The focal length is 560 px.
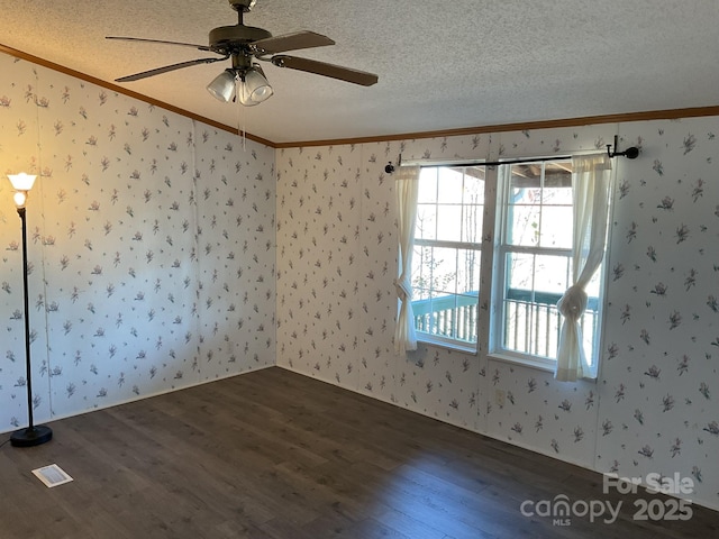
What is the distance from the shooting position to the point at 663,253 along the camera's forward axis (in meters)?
3.34

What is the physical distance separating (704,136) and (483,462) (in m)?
2.42

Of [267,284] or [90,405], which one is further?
[267,284]

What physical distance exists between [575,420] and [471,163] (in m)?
1.96

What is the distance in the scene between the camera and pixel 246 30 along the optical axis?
2.04 m

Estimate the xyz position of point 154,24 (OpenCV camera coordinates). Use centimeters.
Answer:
(-113, -135, 307)

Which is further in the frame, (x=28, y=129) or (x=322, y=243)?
(x=322, y=243)

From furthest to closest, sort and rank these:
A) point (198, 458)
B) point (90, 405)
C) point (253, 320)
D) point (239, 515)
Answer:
point (253, 320) > point (90, 405) > point (198, 458) > point (239, 515)

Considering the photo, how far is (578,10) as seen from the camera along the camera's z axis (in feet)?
7.51

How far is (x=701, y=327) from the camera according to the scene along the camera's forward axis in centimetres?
323

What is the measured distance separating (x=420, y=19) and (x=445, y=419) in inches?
121

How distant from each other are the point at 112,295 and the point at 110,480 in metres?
1.72

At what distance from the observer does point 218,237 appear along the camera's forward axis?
212 inches

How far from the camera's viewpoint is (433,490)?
3420mm

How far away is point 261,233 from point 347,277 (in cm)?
115

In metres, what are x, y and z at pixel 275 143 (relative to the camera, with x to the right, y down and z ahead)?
(-0.86, -1.30, 5.73)

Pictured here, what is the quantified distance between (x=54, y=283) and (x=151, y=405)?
1.28 metres

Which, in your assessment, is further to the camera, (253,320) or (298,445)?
(253,320)

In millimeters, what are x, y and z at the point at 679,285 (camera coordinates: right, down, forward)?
(1883, 96, 3295)

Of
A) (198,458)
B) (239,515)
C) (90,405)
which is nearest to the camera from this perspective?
(239,515)

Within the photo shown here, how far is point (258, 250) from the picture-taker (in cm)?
577

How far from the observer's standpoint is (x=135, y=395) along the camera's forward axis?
4891 millimetres

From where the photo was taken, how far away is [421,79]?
11.0ft
